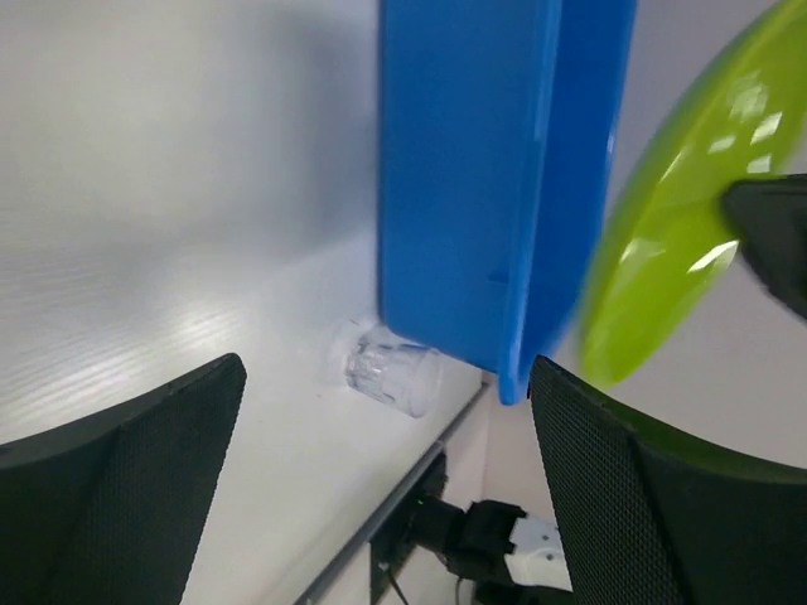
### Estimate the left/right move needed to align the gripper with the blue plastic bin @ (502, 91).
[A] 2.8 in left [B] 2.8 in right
[B] 2.8 in right

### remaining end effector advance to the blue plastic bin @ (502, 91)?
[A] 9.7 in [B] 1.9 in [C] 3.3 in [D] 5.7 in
[A] 9.7 in

